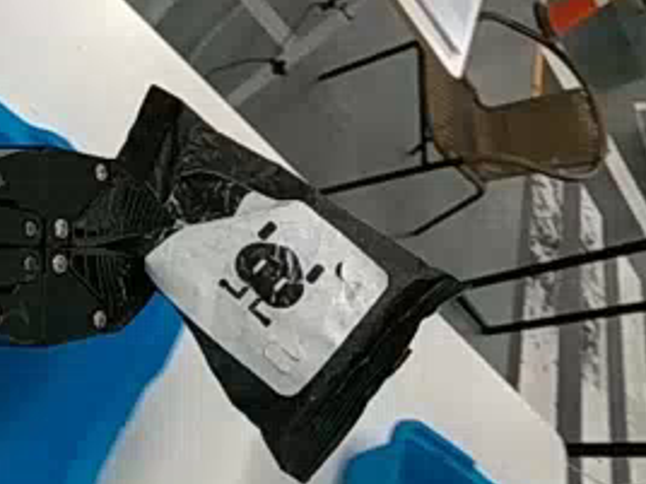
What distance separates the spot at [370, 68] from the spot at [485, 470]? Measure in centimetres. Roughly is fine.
182 cm
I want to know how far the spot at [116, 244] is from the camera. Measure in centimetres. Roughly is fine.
About 17 cm.
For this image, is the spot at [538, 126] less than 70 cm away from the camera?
Nope.
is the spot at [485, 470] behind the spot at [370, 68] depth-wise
Nope.
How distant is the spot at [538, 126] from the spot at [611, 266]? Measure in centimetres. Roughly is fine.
Straight line: 280 cm.
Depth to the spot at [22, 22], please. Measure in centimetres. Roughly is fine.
Looks like 35 cm.
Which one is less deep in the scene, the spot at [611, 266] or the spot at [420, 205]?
Should be the spot at [420, 205].
